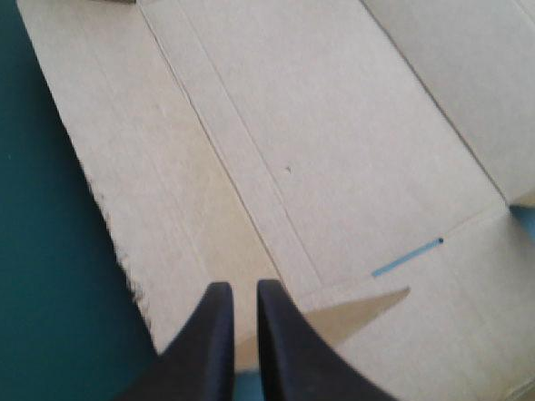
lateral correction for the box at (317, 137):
0.058 m right.
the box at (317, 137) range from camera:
0.336 m.
